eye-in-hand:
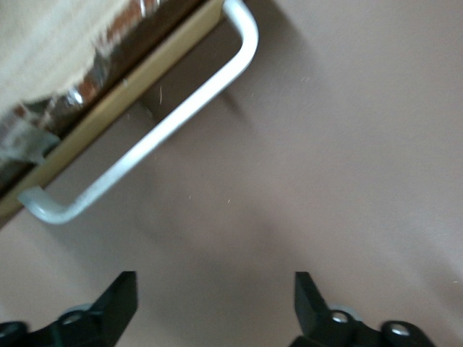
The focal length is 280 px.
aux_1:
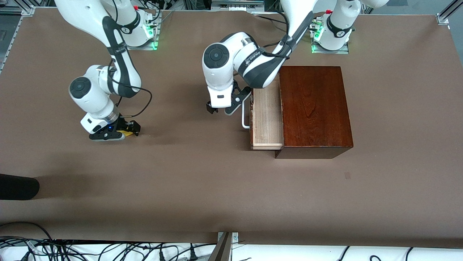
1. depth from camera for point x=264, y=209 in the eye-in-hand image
0.312 meters
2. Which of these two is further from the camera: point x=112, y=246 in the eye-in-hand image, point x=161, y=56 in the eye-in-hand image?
Point x=112, y=246 in the eye-in-hand image
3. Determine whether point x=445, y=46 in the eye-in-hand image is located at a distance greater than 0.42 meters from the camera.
No
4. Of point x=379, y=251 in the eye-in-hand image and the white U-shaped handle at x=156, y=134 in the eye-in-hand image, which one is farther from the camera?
Point x=379, y=251 in the eye-in-hand image
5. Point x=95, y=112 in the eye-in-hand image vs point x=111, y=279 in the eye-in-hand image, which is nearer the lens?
Point x=95, y=112 in the eye-in-hand image
